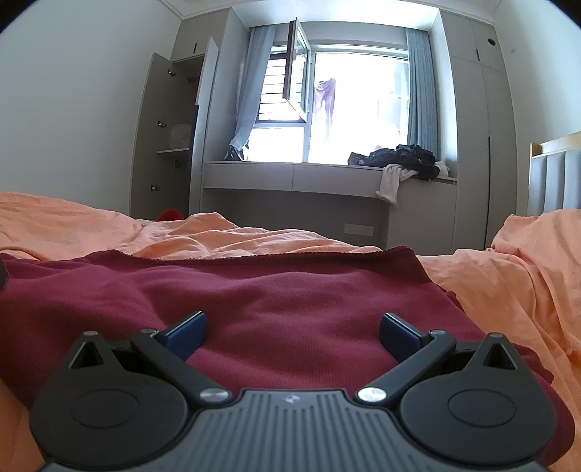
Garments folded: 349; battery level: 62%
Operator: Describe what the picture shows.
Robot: A gripper is held over a bed with a maroon cloth lying on peach-coloured bedding, in a room with grey cupboards and a bright window.
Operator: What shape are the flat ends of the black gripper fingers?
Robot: Rounded, like discs
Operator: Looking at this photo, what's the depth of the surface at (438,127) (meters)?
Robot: Around 1.82 m.
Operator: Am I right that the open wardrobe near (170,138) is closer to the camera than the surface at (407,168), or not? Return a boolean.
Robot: False
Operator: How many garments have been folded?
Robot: 349 garments
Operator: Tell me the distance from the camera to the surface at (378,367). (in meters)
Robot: The camera is 0.11 m from the surface at (378,367).
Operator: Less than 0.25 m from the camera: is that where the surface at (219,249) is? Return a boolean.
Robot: False
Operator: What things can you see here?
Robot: A maroon cloth, peach bedding, black gripper fingers, grey cupboards, a window with curtains and a pile of dark clothes.
